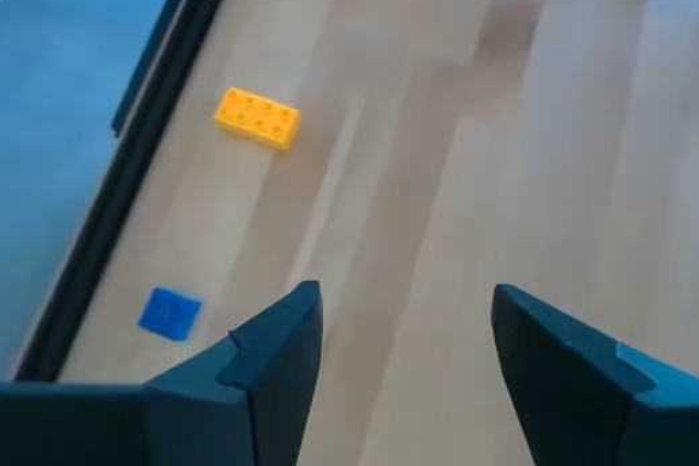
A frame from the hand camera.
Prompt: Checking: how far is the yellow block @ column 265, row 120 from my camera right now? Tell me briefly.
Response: The yellow block @ column 265, row 120 sits about 0.366m away.

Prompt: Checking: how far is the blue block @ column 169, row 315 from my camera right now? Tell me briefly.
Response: The blue block @ column 169, row 315 sits about 0.330m away.

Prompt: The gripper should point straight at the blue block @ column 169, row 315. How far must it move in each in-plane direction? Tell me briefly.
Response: The move is 0.163m left and 0.120m down.

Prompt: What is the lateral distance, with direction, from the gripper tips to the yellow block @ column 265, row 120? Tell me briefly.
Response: My estimate is 0.099m left.

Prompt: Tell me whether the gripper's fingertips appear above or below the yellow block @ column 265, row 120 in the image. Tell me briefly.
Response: The gripper's fingertips appear below the yellow block @ column 265, row 120 in the image.

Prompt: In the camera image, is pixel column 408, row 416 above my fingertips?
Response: No.

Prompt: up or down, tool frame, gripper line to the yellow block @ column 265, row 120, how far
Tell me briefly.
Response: Should be 0.014m up.

